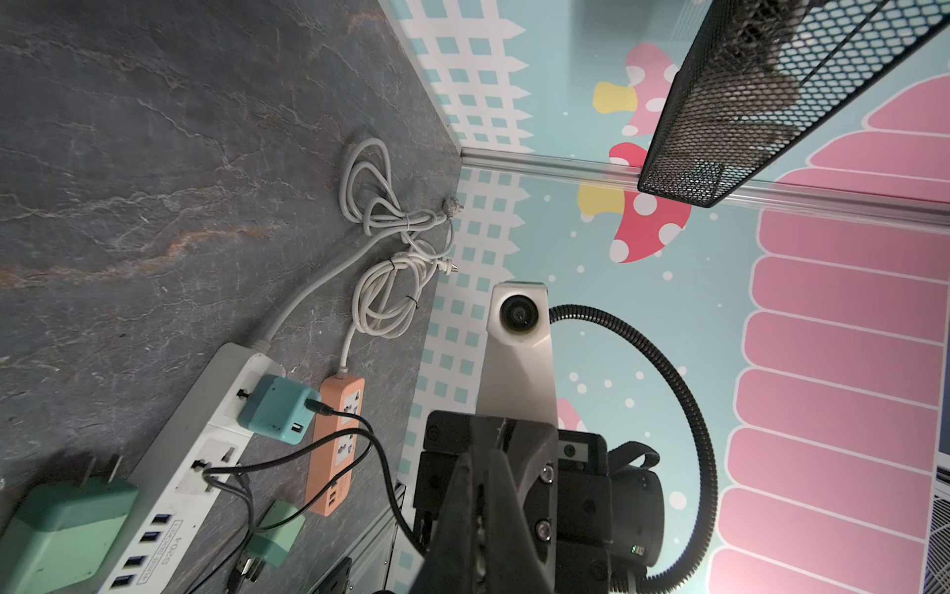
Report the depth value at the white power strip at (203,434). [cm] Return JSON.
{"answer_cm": 23.7}
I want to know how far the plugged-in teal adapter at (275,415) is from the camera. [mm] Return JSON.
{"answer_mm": 257}
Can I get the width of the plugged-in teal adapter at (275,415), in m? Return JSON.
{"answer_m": 0.052}
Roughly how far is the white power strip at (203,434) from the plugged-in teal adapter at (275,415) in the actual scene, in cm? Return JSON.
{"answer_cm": 4.5}
